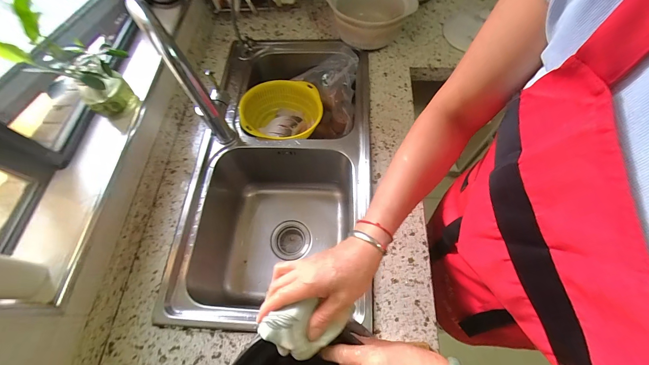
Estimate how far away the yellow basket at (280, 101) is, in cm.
75.2
